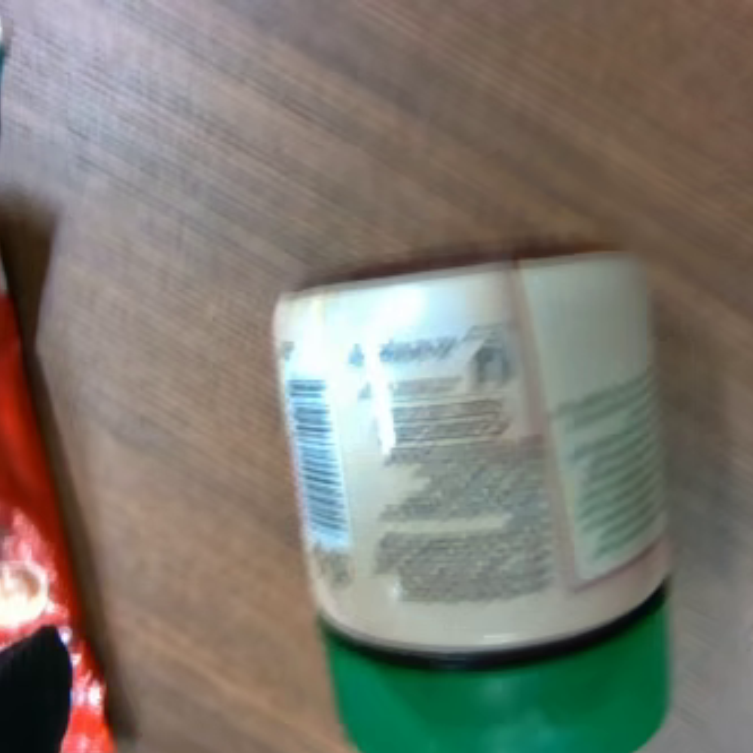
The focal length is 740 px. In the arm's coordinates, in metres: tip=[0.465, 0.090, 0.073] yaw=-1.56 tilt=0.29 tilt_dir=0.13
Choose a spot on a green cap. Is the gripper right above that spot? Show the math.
Green cap: at (478, 731)
Where the gripper would land: (427, 607)
Gap right in the image ≈ 0.008 m
Gap up in the image ≈ -0.021 m
Image right, in the arm's axes = (cos(yaw), sin(yaw)) = (cos(-1.56), sin(-1.56)) = (0.011, -1.000)
Image up, in the arm's axes = (-sin(yaw), cos(yaw)) = (1.000, 0.011)
Move = gap right × image right + gap up × image up = 0.008 × (0.011, -1.000) + (-0.021) × (1.000, 0.011) = (-0.021, -0.008) m
New position = tip + move = (0.465, 0.090) + (-0.021, -0.008) = (0.444, 0.082) m
Distance to move = √((-0.021)² + (-0.008)²) = 0.022 m
Lined up (within 0.02 m)? 0.022 ≥ 0.02, so no
